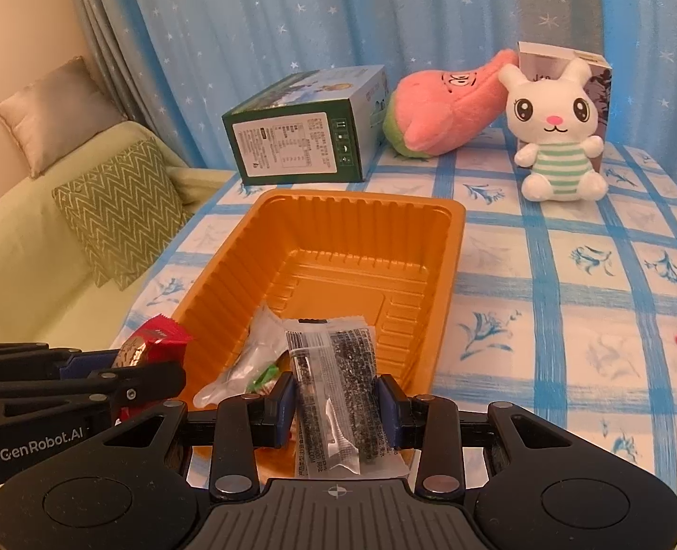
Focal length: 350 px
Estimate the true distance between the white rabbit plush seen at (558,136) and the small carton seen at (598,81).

Somewhere around 12.6 centimeters.

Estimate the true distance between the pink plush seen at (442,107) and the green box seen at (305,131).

Somewhere around 19.4 centimeters.

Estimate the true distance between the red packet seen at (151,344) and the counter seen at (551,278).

Somewhere around 34.4 centimeters.

